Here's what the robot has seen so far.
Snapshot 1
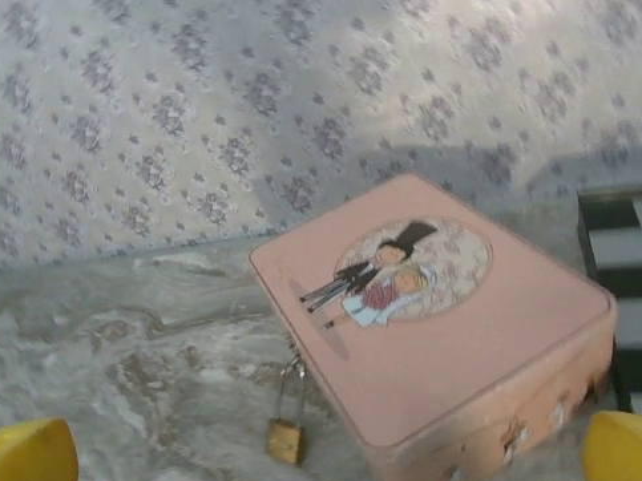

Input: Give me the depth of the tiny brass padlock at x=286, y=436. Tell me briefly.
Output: Somewhere near 380 mm.
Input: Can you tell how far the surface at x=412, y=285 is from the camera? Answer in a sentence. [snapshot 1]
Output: It's 374 mm away.
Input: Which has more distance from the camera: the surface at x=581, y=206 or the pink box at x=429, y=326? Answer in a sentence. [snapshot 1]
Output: The farther one is the surface at x=581, y=206.
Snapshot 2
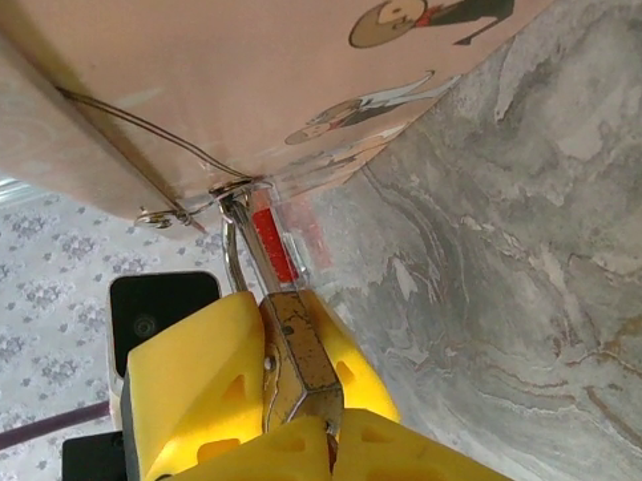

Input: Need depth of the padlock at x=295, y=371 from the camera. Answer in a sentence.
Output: That's 100 mm.
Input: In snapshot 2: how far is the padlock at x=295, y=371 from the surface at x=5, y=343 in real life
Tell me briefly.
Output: Just about 801 mm.
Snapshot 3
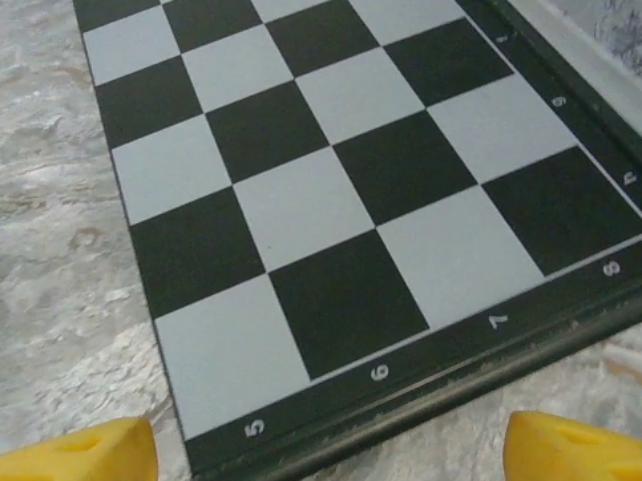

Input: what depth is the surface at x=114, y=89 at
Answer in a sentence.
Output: I'd estimate 226 mm.
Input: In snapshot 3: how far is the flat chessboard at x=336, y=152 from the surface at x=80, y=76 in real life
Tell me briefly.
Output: About 184 mm.
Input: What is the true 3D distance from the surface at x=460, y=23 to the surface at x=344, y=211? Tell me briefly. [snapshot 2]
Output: 193 mm
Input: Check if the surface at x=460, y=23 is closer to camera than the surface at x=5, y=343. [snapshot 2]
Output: yep
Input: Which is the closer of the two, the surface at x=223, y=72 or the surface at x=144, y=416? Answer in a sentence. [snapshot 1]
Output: I'd say the surface at x=144, y=416.
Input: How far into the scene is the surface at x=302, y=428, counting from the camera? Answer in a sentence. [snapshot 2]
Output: That's 84 mm.
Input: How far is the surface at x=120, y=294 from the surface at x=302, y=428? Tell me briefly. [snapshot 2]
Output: Just about 135 mm.
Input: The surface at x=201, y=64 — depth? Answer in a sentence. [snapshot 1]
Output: It's about 550 mm away.
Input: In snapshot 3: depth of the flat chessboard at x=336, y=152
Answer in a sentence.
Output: That's 195 mm.
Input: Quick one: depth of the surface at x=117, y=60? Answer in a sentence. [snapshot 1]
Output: The surface at x=117, y=60 sits about 562 mm away.
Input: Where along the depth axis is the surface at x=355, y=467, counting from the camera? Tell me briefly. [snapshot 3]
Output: Looks like 178 mm.
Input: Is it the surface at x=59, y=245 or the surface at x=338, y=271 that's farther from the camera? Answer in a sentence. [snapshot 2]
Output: The surface at x=59, y=245 is deeper.
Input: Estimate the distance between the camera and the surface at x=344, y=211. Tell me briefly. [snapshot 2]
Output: Depth: 272 mm.
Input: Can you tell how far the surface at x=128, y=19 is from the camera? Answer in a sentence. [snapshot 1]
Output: The depth is 533 mm.
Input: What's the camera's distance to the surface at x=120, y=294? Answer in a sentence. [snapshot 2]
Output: It's 197 mm away.
